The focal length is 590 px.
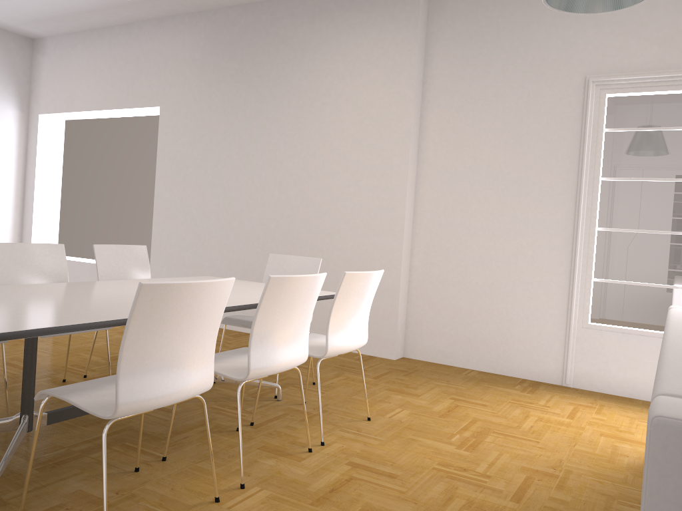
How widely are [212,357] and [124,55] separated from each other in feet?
19.7

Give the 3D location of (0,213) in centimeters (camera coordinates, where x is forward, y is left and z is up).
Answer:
(796, 458, 39)

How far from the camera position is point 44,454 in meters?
2.77

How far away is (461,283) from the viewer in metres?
5.27

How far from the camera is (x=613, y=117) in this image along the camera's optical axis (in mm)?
4718

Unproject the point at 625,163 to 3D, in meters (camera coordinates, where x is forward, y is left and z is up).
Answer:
(4.67, -2.25, 0.63)

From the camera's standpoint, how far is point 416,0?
17.5 ft

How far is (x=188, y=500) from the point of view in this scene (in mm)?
2410

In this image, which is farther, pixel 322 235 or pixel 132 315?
pixel 322 235

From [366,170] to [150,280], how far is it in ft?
7.87

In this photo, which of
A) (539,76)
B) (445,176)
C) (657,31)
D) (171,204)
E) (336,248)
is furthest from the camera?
(171,204)

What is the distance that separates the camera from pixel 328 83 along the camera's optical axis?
5783 mm

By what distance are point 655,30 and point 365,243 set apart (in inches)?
114

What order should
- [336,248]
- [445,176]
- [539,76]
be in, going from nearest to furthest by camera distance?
[539,76], [445,176], [336,248]

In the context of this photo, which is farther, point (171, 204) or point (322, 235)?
point (171, 204)

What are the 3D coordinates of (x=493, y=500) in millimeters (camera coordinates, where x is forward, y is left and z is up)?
(2605, -674, -1134)

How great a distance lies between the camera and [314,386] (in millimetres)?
4293

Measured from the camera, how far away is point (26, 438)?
2.94 metres

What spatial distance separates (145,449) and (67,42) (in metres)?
6.66

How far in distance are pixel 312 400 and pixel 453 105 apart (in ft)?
9.65

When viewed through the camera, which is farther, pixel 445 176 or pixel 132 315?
pixel 445 176

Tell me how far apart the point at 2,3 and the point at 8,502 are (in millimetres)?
6472

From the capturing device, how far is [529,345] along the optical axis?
16.3ft
